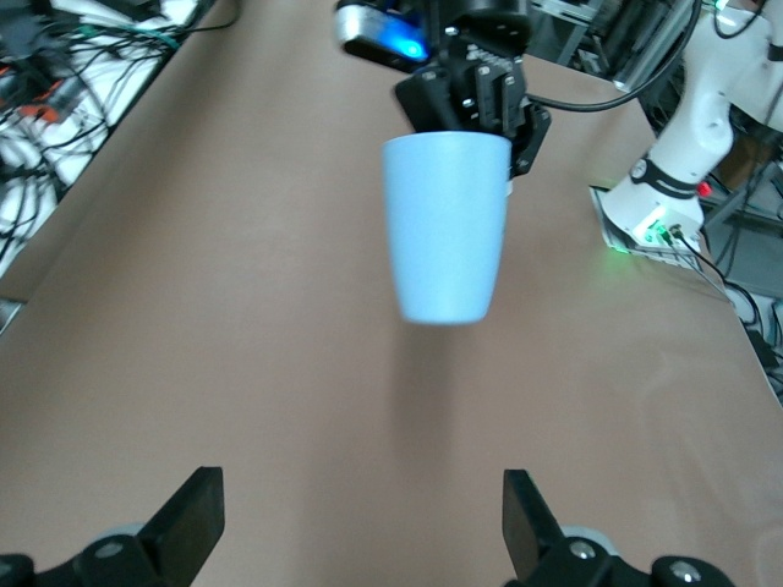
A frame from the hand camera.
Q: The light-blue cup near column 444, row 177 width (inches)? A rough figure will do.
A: 3 inches
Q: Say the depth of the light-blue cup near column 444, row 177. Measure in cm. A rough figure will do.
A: 28 centimetres
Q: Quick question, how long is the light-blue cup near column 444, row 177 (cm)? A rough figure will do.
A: 11 centimetres
